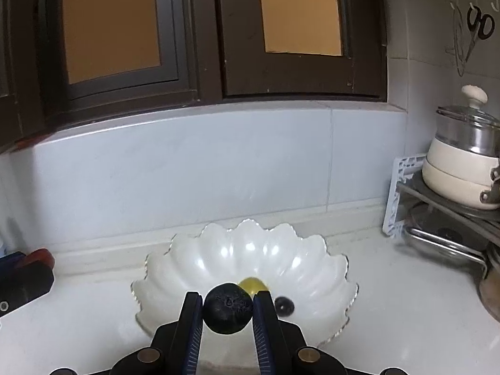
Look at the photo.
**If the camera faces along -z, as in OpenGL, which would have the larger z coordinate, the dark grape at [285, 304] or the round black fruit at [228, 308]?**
The round black fruit

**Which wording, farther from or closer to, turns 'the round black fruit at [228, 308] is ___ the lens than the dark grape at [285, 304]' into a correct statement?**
Closer to

